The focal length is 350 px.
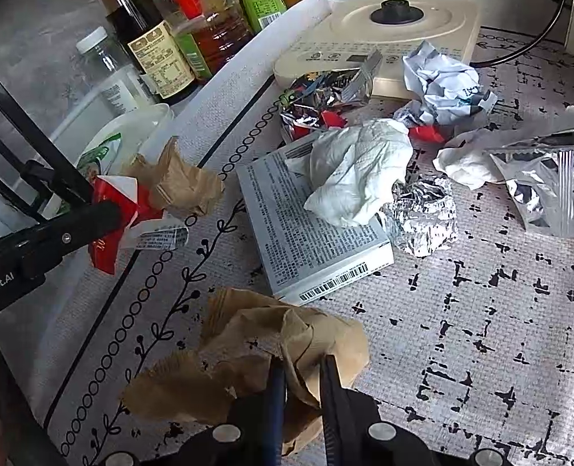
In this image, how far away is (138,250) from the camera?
0.254m

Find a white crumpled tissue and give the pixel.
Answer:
[357,170]

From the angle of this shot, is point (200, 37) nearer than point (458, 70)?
No

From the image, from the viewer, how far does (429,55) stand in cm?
18.2

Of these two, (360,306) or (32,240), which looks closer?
(32,240)

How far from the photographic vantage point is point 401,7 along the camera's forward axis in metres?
0.290

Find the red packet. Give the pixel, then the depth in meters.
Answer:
(122,204), 0.181 meters

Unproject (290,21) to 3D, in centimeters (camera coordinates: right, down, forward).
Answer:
(0.1, -25.3, 36.3)

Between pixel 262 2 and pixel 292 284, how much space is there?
1.124 feet

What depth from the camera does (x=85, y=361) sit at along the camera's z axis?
0.690 feet

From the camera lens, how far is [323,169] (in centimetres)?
18.3

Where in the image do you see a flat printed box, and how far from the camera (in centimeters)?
(311,227), 18.0 centimeters

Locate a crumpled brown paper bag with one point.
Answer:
(282, 347)

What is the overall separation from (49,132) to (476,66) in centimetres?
47.8

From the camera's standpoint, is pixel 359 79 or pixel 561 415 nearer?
pixel 561 415

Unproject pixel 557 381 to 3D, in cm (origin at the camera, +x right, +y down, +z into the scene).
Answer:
(12.4, 6.4, 11.4)

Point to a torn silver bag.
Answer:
(562, 181)

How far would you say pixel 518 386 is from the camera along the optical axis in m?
0.121

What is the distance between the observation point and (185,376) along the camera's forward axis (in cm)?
11.4

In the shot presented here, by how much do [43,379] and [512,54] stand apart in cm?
47.3

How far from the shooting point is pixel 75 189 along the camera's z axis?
219 millimetres

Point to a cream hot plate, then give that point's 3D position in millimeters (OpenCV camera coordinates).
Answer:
[385,27], at (94, -207, 296)

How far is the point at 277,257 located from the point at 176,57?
0.305 m
